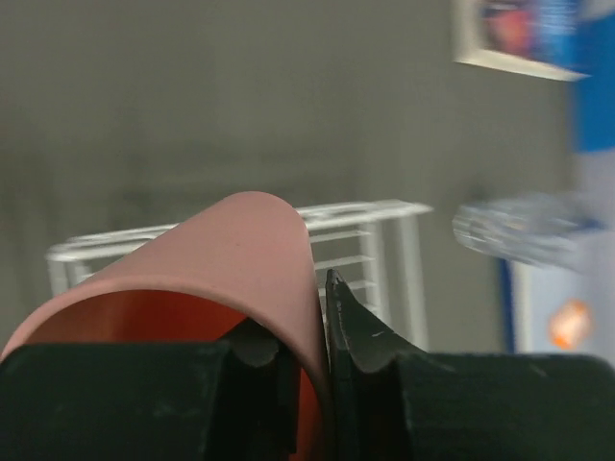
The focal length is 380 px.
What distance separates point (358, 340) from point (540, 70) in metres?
0.615

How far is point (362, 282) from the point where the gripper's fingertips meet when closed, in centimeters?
30.5

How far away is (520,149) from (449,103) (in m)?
0.151

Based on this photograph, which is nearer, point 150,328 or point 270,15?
point 150,328

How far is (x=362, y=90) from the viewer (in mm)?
435

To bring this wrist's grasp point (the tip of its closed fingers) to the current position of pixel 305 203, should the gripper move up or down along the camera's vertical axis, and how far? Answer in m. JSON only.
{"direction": "up", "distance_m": 0.049}

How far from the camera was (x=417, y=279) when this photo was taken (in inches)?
18.91

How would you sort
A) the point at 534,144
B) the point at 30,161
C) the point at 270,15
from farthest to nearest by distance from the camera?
1. the point at 534,144
2. the point at 270,15
3. the point at 30,161

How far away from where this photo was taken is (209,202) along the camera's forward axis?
0.367 metres

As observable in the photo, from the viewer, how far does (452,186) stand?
0.500 meters

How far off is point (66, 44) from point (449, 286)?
1.616ft

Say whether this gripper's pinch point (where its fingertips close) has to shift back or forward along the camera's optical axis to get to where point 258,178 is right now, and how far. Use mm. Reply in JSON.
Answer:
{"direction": "forward", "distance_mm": 237}

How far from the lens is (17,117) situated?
0.300 metres

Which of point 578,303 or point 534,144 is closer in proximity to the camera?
point 534,144

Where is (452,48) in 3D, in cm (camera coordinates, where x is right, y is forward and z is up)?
(18.3, 48.7, 23.9)

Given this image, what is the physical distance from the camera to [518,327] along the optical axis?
1.817 feet

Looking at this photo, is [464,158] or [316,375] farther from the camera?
[464,158]

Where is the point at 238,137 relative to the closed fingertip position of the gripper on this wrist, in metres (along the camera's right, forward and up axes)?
(-0.075, 0.227, 0.113)

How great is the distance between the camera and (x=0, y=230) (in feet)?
0.977

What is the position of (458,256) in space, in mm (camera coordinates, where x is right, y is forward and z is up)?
(199, 510, -35)

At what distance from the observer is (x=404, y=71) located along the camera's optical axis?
0.460m

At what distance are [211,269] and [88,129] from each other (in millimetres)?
306

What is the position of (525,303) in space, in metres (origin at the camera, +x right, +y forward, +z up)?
(0.320, 0.559, -0.110)

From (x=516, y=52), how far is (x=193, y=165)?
45.4 centimetres

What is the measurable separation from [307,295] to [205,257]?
0.035 metres

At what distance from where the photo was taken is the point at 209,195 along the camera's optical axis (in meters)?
0.366

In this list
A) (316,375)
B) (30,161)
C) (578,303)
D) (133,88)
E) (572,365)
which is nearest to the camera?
(572,365)
